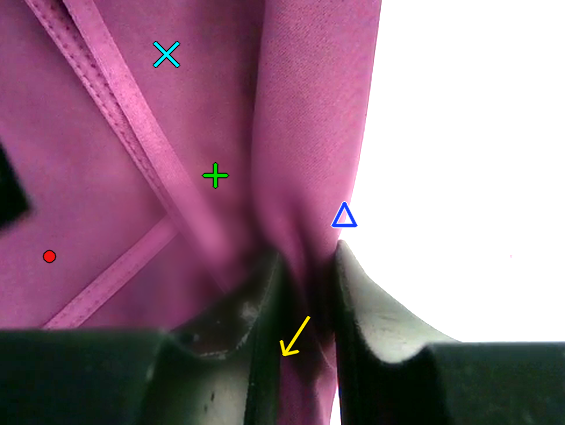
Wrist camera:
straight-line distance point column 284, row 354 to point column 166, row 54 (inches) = 4.1
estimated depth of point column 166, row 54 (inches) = 6.0
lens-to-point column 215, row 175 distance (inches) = 6.0
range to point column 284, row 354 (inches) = 5.6
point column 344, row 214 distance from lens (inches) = 5.8
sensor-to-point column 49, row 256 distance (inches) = 6.1
